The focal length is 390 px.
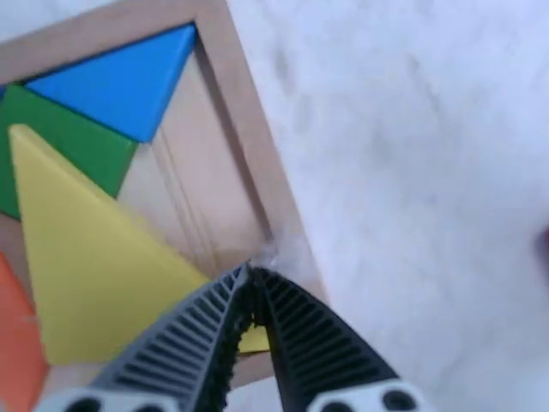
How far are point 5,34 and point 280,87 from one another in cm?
8.0

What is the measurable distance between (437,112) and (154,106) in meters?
0.083

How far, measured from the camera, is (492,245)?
0.127m

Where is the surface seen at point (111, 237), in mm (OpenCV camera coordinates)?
(-46, 9, 111)

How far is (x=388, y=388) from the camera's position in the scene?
7.8cm

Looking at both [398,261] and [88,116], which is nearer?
[88,116]

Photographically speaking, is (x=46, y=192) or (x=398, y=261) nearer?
(x=46, y=192)

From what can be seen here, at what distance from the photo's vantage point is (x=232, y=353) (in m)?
0.102

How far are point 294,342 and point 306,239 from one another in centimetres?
3.7

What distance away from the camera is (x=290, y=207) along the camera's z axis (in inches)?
4.73

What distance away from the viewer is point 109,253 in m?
0.112

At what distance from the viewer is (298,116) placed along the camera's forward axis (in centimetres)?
11.7

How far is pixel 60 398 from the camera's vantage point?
73 mm

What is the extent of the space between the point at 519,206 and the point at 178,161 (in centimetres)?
10.8

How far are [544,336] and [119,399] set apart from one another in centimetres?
13.8

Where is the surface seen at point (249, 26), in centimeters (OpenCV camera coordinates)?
(-0.7, -5.2, 11.1)

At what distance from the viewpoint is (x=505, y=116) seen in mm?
118

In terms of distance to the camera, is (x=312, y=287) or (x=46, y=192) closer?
(x=46, y=192)

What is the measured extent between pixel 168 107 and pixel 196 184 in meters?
0.024

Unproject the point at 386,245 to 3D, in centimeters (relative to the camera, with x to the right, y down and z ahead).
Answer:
(3.7, 1.3, 12.7)

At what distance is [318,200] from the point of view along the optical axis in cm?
12.3
